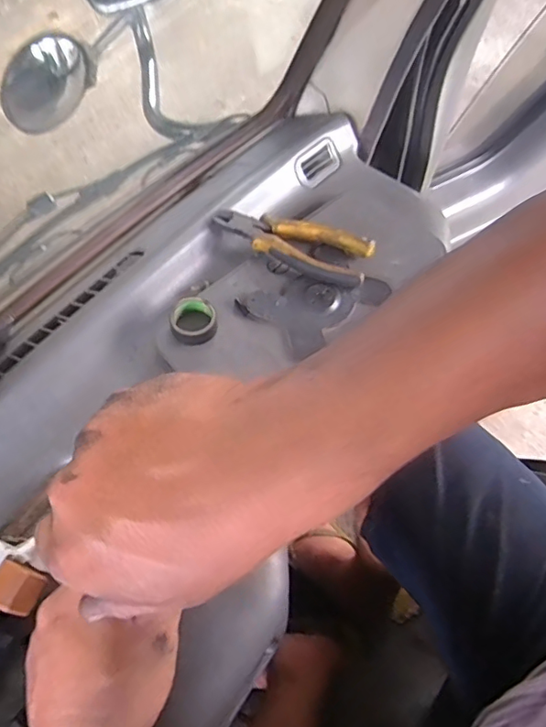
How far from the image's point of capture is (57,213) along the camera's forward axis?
524 millimetres

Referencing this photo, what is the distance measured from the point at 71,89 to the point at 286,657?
898mm

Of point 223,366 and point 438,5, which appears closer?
point 223,366

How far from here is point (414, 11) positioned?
0.492 metres

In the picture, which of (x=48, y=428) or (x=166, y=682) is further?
(x=48, y=428)

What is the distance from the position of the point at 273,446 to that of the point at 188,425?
37mm

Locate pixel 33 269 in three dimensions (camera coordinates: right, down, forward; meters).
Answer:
(-0.234, -0.092, 0.515)

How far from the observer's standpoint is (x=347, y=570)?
2.894ft

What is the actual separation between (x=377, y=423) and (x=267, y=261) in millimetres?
325

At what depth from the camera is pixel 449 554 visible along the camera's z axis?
1.732 feet

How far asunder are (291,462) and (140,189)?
464 millimetres

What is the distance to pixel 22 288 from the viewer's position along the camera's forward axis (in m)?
0.511

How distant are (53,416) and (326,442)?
309 mm

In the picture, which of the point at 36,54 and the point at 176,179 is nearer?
the point at 176,179

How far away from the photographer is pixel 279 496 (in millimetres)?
208

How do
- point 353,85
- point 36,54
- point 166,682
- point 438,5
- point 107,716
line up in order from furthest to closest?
1. point 36,54
2. point 353,85
3. point 438,5
4. point 166,682
5. point 107,716

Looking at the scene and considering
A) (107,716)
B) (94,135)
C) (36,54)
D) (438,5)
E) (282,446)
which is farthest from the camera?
(94,135)

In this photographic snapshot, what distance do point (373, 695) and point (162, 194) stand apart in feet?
2.407

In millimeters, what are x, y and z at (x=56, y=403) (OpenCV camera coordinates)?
(-182, 34, 444)

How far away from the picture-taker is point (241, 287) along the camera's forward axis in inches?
19.43

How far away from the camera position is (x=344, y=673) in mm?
783

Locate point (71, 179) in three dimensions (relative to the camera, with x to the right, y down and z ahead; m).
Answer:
(-0.920, -0.840, 2.413)

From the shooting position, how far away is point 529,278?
22.1cm
